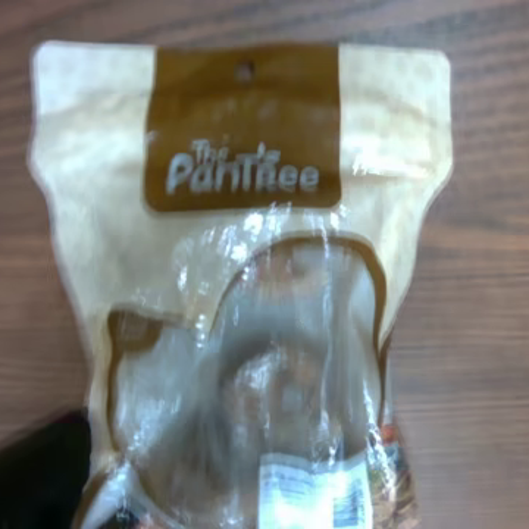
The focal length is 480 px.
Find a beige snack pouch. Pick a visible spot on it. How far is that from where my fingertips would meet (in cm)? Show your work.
Where the fingertips would meet: pixel (324, 435), depth: about 9.5 cm
Beige snack pouch: pixel (241, 168), depth: about 16.9 cm
Forward = object depth - fingertip depth = 16.9 - 9.5 = 7.4 cm
Right of the fingertips: about -3.0 cm
Down from the fingertips: about -6.8 cm
Straight-line distance = sqrt(forward^2 + right^2 + down^2) = sqrt(7.4^2 + (-3.0)^2 + (-6.8)^2) = 10.5 cm
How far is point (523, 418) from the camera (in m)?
0.227
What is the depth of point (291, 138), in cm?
17.2
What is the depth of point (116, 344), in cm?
19.4
